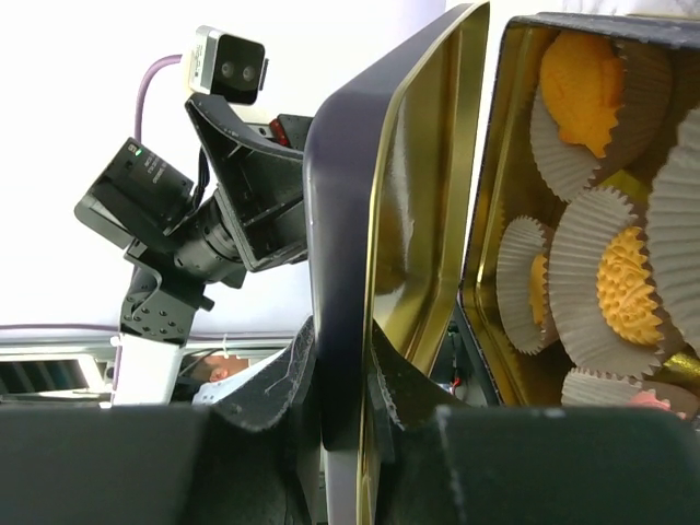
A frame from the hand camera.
1. I'd like the distance from the camera to pixel <426, 408>.
[A] 11.7 cm
[B] 18.9 cm
[C] 7.2 cm
[C]
2. I'd like the distance from the camera to pixel <23, 337>.
[A] 182.0 cm
[B] 119.8 cm
[C] 78.9 cm
[C]
3. I'd like the distance from the camera to pixel <516, 214>.
[A] 13.6 cm
[B] 25.9 cm
[B]
